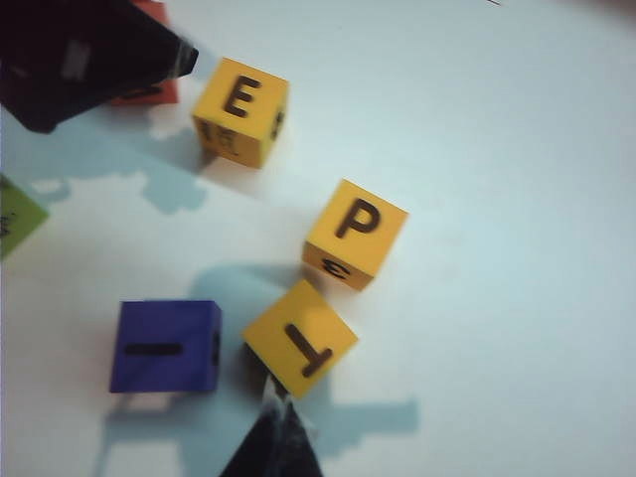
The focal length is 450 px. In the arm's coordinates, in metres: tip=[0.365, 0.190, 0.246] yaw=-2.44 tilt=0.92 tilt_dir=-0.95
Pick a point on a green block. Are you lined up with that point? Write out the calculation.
Green block: pixel (23, 214)
Where the gripper would land, going straight down: (278, 409)
Gap right in the image ≈ -0.177 m
Gap up in the image ≈ 0.119 m
Image right, in the arm's axes = (cos(yaw), sin(yaw)) = (cos(-2.44), sin(-2.44)) = (-0.764, -0.645)
Image up, in the arm's axes = (-sin(yaw), cos(yaw)) = (0.645, -0.764)
Move = gap right * image right + gap up * image up = -0.177 * (-0.764, -0.645) + 0.119 * (0.645, -0.764) = (0.212, 0.023) m
Target = tip + move = (0.365, 0.190) + (0.212, 0.023) = (0.577, 0.213) m
Length of the move = sqrt(0.212^2 + 0.023^2) = 0.213 m
Lined up (within 0.02 m)? 0.213 >= 0.02, so no
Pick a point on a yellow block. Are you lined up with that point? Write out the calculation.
Yellow block: pixel (299, 337)
Where the gripper would land, going straight down: (278, 409)
Gap right in the image ≈ 0.010 m
Gap up in the image ≈ 0.040 m
Image right, in the arm's axes = (cos(yaw), sin(yaw)) = (cos(-2.44), sin(-2.44)) = (-0.764, -0.645)
Image up, in the arm's axes = (-sin(yaw), cos(yaw)) = (0.645, -0.764)
Move = gap right * image right + gap up * image up = 0.010 * (-0.764, -0.645) + 0.040 * (0.645, -0.764) = (0.018, -0.037) m
Target = tip + move = (0.365, 0.190) + (0.018, -0.037) = (0.383, 0.153) m
Length of the move = sqrt(0.018^2 + (-0.037)^2) = 0.041 m
Lined up (within 0.02 m)? 0.041 >= 0.02, so no
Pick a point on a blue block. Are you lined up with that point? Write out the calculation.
Blue block: pixel (169, 340)
Where the gripper would land, going straight down: (278, 409)
Gap right in the image ≈ -0.064 m
Gap up in the image ≈ 0.036 m
Image right, in the arm's axes = (cos(yaw), sin(yaw)) = (cos(-2.44), sin(-2.44)) = (-0.764, -0.645)
Image up, in the arm's axes = (-sin(yaw), cos(yaw)) = (0.645, -0.764)
Move = gap right * image right + gap up * image up = -0.064 * (-0.764, -0.645) + 0.036 * (0.645, -0.764) = (0.072, 0.014) m
Target = tip + move = (0.365, 0.190) + (0.072, 0.014) = (0.437, 0.204) m
Length of the move = sqrt(0.072^2 + 0.014^2) = 0.073 m
Lined up (within 0.02 m)? 0.073 >= 0.02, so no
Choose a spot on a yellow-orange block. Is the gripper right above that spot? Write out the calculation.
Yellow-orange block: pixel (350, 240)
Where the gripper would land, going straight down: (278, 409)
Gap right in the image ≈ 0.039 m
Gap up in the image ≈ 0.100 m
Image right, in the arm's axes = (cos(yaw), sin(yaw)) = (cos(-2.44), sin(-2.44)) = (-0.764, -0.645)
Image up, in the arm's axes = (-sin(yaw), cos(yaw)) = (0.645, -0.764)
Move = gap right * image right + gap up * image up = 0.039 * (-0.764, -0.645) + 0.100 * (0.645, -0.764) = (0.035, -0.102) m
Target = tip + move = (0.365, 0.190) + (0.035, -0.102) = (0.400, 0.088) m
Length of the move = sqrt(0.035^2 + (-0.102)^2) = 0.108 m
Lined up (within 0.02 m)? 0.108 >= 0.02, so no
